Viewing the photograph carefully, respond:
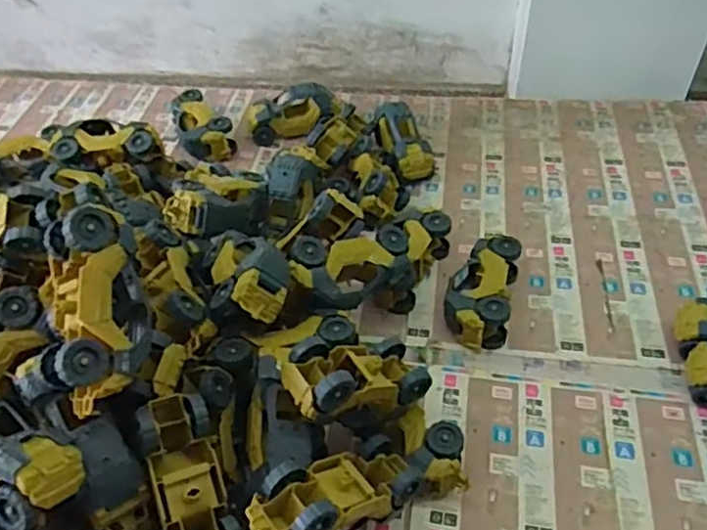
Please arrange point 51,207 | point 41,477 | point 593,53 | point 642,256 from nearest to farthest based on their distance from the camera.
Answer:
point 41,477 → point 51,207 → point 642,256 → point 593,53

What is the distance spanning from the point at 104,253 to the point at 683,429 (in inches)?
24.83

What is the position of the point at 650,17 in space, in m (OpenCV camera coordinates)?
(0.774, -0.646, 1.668)

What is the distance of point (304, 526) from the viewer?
0.505 meters

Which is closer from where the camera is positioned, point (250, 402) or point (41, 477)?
point (41, 477)

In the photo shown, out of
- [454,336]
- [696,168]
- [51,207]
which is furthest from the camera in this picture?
[696,168]

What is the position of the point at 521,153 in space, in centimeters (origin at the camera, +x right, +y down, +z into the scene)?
(27.7, -18.5, 105.7)

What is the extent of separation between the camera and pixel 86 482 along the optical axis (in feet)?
1.730

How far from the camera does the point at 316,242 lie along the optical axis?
0.725 metres

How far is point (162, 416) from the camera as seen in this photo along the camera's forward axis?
600mm

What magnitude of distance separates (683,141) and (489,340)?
1.737 feet

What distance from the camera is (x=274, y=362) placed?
62.9 centimetres

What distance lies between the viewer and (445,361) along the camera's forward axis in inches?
31.07

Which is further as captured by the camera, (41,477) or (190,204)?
(190,204)

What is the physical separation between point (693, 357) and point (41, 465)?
668 millimetres

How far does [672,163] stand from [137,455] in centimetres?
87.9

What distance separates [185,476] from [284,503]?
9.3cm

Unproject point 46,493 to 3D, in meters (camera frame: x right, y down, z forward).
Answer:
(-0.234, 0.174, 0.488)

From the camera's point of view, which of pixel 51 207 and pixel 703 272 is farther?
pixel 703 272

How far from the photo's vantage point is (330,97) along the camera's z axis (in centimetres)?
108.8

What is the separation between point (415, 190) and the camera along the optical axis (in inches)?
40.18

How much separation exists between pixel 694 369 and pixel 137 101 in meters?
1.055

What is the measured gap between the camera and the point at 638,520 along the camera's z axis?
2.105ft
